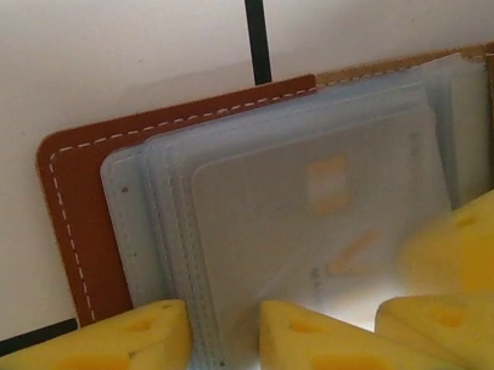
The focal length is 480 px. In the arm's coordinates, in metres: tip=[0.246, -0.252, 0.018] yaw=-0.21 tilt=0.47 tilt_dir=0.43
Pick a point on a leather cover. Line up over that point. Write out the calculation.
Leather cover: at (71, 156)
Going straight down, the gripper lands at: (220, 323)
Gap right in the image ≈ -0.026 m
Gap up in the image ≈ 0.034 m
Image right, in the arm's axes = (cos(yaw), sin(yaw)) = (cos(-0.21), sin(-0.21)) = (0.978, -0.208)
Image up, in the arm's axes = (-sin(yaw), cos(yaw)) = (0.208, 0.978)
Move = gap right × image right + gap up × image up = -0.026 × (0.978, -0.208) + 0.034 × (0.208, 0.978) = (-0.018, 0.039) m
New position = tip + move = (0.246, -0.252) + (-0.018, 0.039) = (0.228, -0.213) m
Distance to move = √((-0.018)² + 0.039²) = 0.043 m
Lined up before moving (within 0.02 m)? 0.043 ≥ 0.02, so no
